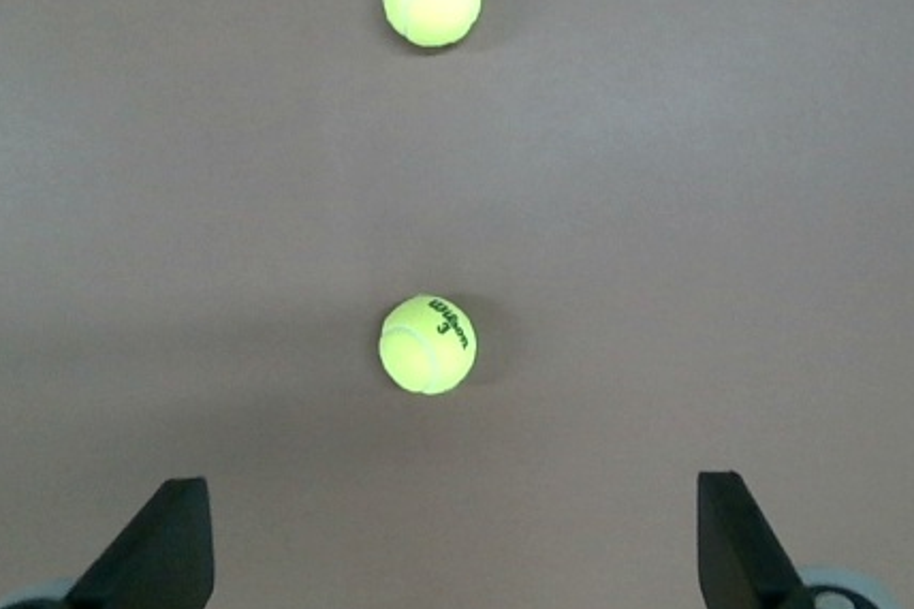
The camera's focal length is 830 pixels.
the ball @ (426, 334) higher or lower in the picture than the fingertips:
higher
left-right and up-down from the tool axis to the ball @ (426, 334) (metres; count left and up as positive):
[0.042, -0.085]
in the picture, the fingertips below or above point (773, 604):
above
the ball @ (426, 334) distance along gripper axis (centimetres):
39.0
